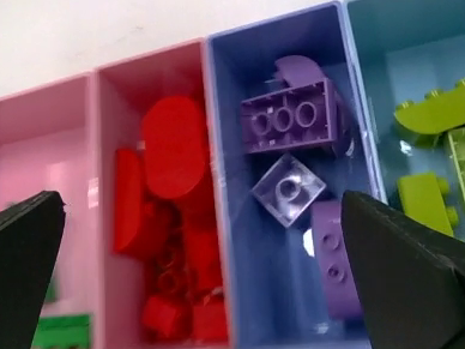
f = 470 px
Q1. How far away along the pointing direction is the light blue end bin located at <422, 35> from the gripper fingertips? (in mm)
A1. 143 millimetres

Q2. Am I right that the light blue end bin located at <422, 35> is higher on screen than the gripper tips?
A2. yes

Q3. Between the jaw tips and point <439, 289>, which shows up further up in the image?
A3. the jaw tips

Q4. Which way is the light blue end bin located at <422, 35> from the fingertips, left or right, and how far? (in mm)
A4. 127 millimetres right

